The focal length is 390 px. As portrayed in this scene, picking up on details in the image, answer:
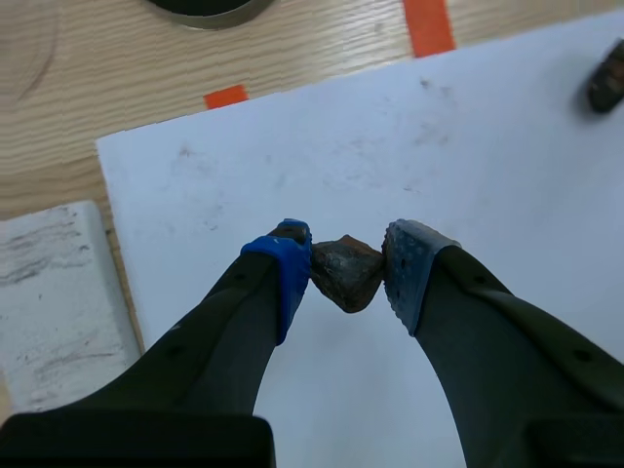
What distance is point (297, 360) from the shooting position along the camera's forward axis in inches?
7.43

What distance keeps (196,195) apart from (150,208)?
24 mm

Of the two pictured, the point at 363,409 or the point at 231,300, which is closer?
the point at 231,300

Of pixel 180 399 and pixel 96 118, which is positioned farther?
pixel 96 118

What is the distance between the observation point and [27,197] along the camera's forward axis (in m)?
0.188

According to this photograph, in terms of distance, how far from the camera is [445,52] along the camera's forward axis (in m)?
0.179

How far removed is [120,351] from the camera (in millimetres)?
179

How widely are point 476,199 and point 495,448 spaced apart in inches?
4.92

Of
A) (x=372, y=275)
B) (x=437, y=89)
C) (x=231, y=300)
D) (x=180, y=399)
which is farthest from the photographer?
(x=437, y=89)

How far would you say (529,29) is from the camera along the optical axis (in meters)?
0.177

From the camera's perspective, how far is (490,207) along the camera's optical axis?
0.598 ft

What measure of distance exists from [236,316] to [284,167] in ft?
0.363

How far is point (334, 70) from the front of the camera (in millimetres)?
180

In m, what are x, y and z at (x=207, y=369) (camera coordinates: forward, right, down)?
(0.071, -0.020, 0.024)

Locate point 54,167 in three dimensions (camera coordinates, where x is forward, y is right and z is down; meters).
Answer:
(0.186, -0.128, -0.036)

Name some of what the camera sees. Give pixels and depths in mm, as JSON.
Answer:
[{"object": "white sheet", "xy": [322, 157], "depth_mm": 183}, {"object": "chunky brown-black mineral", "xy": [346, 274], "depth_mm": 136}]

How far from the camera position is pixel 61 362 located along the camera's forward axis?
0.179 m

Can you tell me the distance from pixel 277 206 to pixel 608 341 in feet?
0.570
